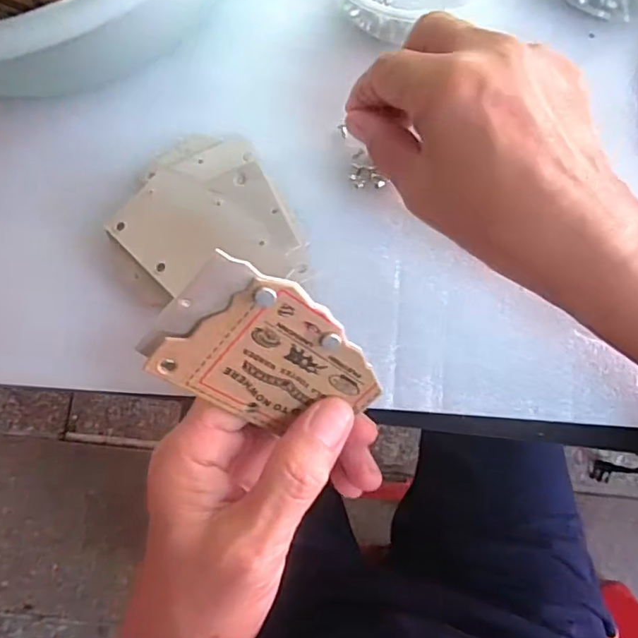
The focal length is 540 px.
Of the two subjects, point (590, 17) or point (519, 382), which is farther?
point (590, 17)

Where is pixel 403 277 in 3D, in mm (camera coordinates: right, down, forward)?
(43, -22, 275)

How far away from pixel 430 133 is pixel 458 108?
0.048ft

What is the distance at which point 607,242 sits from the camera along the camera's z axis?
18.4 centimetres

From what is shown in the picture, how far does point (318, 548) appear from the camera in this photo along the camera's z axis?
14.70 inches

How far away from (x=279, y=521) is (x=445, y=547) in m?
0.344

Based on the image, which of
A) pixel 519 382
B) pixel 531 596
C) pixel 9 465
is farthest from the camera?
pixel 9 465

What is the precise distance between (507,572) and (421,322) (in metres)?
0.289

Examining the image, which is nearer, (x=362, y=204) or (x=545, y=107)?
(x=545, y=107)

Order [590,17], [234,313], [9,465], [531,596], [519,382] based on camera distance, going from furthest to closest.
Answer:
1. [9,465]
2. [531,596]
3. [590,17]
4. [519,382]
5. [234,313]

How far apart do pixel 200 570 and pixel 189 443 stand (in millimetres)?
44

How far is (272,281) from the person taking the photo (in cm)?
18.0

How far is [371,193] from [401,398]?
106mm

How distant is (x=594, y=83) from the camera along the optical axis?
295 mm

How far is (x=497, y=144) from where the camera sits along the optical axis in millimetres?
188

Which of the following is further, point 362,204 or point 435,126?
point 362,204

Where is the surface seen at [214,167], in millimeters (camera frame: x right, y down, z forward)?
(-54, -79, 283)

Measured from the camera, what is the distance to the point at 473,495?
49.0 cm

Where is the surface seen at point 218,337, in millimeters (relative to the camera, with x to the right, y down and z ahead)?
(-34, 6, 189)

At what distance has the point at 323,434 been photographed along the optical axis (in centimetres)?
20.3

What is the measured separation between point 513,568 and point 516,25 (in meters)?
0.400

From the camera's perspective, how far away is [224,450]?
21.1cm

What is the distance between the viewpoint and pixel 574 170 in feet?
0.633
